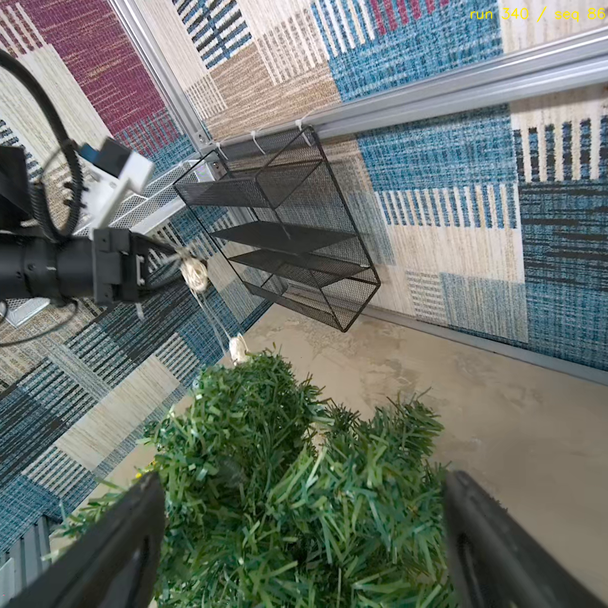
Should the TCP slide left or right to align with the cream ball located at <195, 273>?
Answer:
left
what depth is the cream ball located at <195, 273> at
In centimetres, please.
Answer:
36.0 cm
